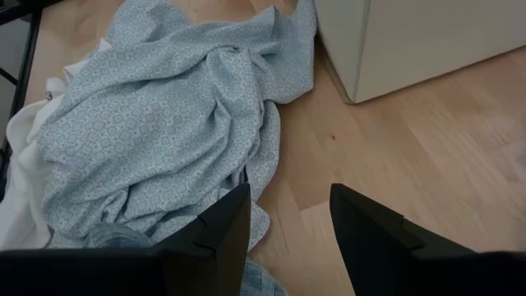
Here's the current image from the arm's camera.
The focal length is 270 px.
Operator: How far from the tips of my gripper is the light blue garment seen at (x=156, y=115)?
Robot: 169 millimeters
